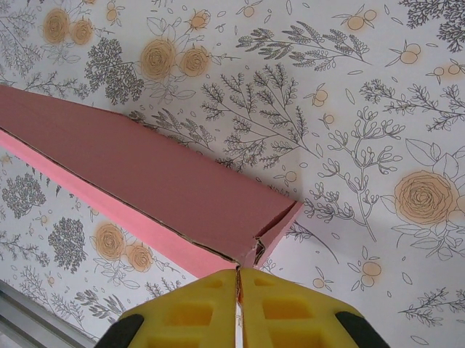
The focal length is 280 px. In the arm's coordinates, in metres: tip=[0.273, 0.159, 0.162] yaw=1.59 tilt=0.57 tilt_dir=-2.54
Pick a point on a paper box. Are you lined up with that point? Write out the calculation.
Paper box: at (202, 214)
Spot straight below the gripper: (254, 264)
Offset right in the picture ≈ -0.027 m
Offset up in the picture ≈ 0.019 m
Picture right, in the arm's axes = (cos(yaw), sin(yaw)) = (cos(1.59), sin(1.59)) = (-0.019, 1.000)
Picture up, in the arm's axes = (-sin(yaw), cos(yaw)) = (-1.000, -0.019)
Move = offset right · picture right + offset up · picture up = -0.027 · (-0.019, 1.000) + 0.019 · (-1.000, -0.019) = (-0.018, -0.027) m
Target = tip + move = (0.273, 0.159) + (-0.018, -0.027) = (0.255, 0.132) m
Distance to move = √((-0.018)² + (-0.027)²) = 0.032 m
Lined up (within 0.02 m)? 0.032 ≥ 0.02, so no
